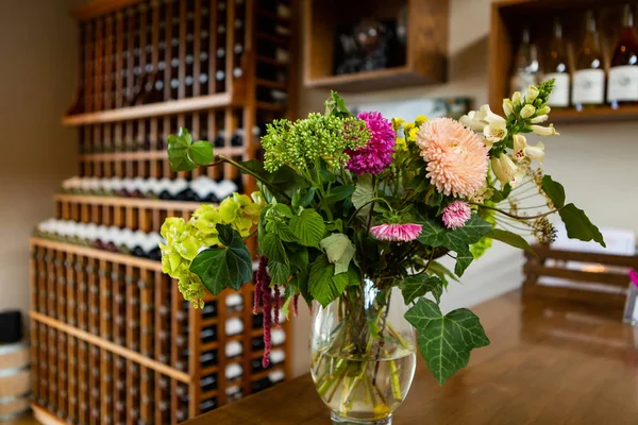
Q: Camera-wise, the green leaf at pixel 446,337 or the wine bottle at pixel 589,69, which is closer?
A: Closer: the green leaf
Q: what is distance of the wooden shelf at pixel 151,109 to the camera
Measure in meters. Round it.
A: I'd estimate 3.50 meters.
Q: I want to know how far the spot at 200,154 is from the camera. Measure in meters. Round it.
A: Roughly 1.23 meters from the viewpoint.
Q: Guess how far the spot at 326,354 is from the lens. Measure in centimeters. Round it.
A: That's 133 centimeters.
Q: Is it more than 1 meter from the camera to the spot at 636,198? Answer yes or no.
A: yes
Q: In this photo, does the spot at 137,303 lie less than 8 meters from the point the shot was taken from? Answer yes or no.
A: yes
